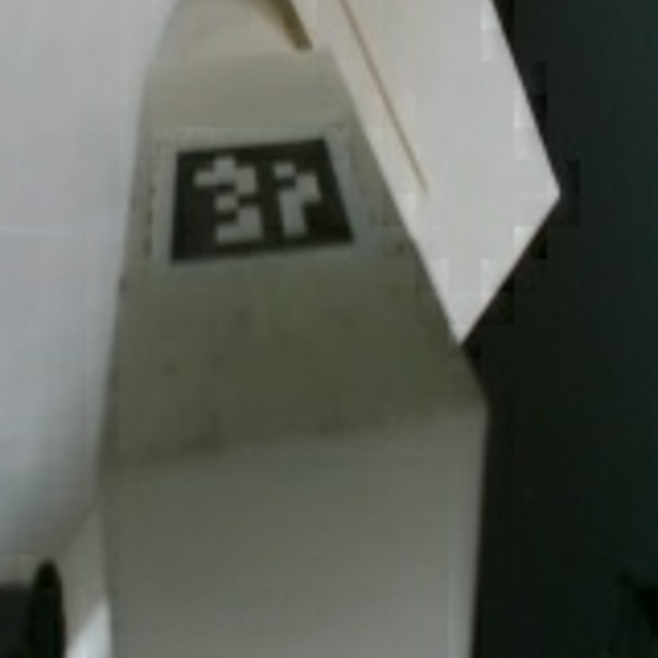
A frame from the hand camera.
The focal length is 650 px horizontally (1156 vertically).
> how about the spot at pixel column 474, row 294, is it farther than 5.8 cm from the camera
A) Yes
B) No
A
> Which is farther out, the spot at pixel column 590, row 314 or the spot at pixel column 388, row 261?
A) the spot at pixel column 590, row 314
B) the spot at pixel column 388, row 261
A
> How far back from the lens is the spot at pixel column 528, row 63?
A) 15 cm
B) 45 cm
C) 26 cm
A
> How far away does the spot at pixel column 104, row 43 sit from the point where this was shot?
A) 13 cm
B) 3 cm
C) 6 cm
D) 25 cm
A
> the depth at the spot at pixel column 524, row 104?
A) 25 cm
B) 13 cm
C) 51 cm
B
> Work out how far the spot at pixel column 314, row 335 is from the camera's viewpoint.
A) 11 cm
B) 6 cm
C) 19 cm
B
